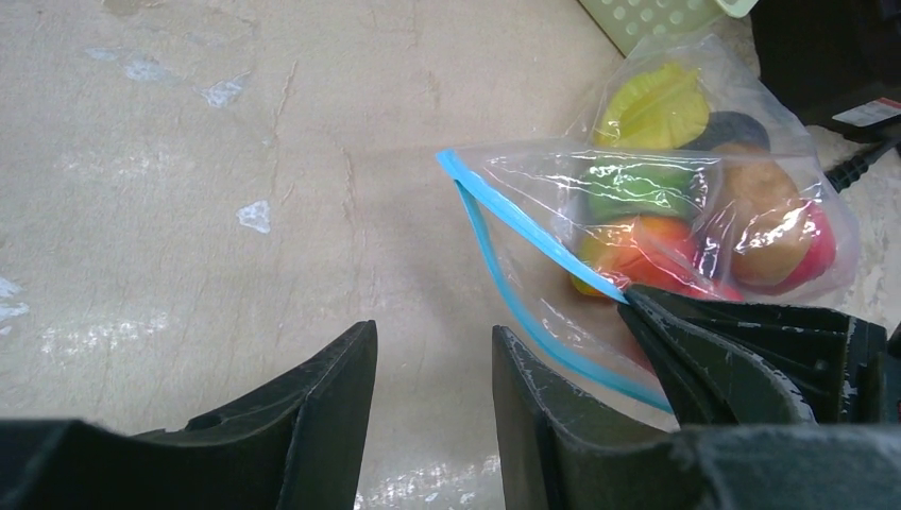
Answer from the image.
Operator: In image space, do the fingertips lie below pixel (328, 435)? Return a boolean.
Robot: false
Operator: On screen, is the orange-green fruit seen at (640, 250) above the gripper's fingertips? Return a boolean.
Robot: true
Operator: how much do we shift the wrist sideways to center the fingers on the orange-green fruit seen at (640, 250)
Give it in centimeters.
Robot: right by 11.7
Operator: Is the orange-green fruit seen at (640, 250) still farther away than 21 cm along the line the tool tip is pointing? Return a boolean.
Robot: false
